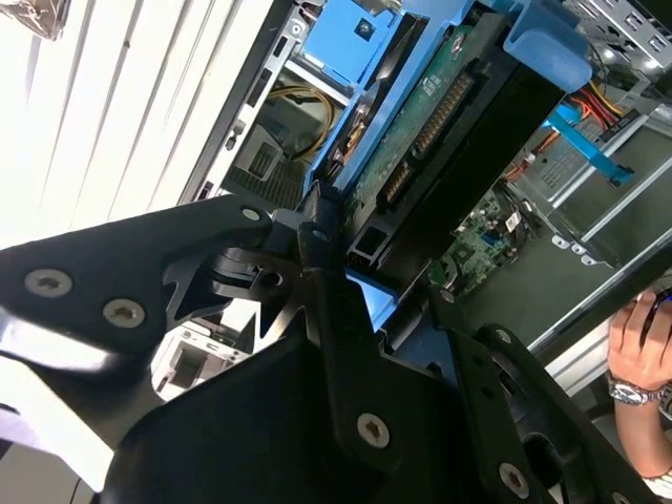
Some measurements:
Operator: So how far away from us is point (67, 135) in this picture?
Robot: approximately 46.5 centimetres
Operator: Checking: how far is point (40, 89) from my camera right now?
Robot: approximately 43.8 centimetres
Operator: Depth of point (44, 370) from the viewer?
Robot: approximately 6.3 centimetres
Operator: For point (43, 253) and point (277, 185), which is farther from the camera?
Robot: point (277, 185)
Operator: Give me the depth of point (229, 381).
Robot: approximately 6.8 centimetres
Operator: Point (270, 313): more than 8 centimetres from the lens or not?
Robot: yes
